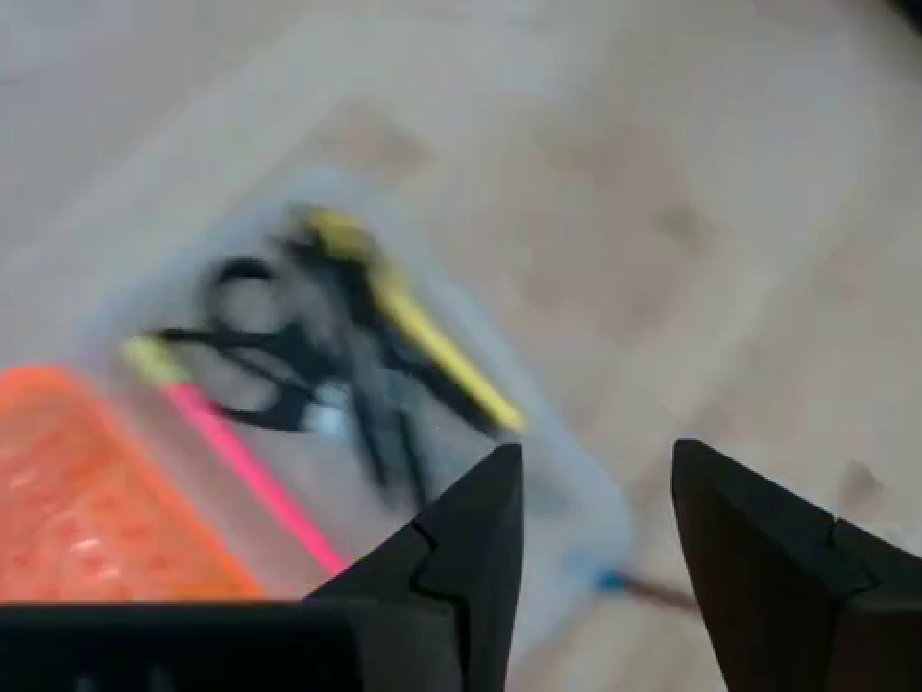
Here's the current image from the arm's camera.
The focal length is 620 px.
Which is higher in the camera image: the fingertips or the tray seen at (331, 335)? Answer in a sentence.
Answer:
In the camera image, the tray seen at (331, 335) appears higher than the fingertips.
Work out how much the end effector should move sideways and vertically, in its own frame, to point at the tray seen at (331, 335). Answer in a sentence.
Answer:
The alignment correction needed for the tray seen at (331, 335) in gripper coordinates is 105 millimetres left and 34 millimetres down.
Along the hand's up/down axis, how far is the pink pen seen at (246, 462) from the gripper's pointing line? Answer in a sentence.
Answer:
On the wrist cam picture, the pink pen seen at (246, 462) is away from where the fingers aim, vertically, by 83 millimetres down.
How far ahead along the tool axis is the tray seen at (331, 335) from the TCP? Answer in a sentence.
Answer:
The approach-axis offset between the TCP and the tray seen at (331, 335) is 173 millimetres.
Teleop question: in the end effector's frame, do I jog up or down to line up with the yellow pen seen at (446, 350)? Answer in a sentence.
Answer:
To aim directly at the yellow pen seen at (446, 350), the end effector must shift, in its own frame, down.
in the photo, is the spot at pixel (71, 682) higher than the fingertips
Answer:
No.
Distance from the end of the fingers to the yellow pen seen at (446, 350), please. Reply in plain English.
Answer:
Distance from the fingertips to the yellow pen seen at (446, 350): 187 millimetres.
